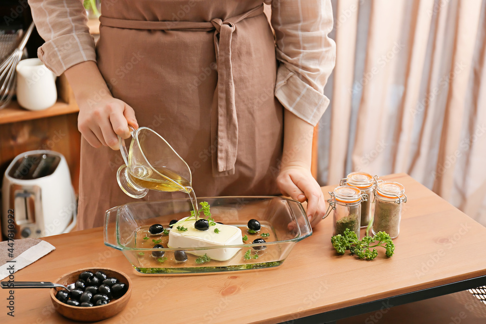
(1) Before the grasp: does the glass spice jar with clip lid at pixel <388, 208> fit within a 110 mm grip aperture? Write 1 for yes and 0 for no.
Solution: 1
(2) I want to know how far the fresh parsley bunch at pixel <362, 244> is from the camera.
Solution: Approx. 108.7 cm.
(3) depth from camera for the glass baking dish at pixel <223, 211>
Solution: Approx. 117.1 cm.
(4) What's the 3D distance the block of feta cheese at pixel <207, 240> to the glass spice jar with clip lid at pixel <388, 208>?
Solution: Approx. 30.8 cm.
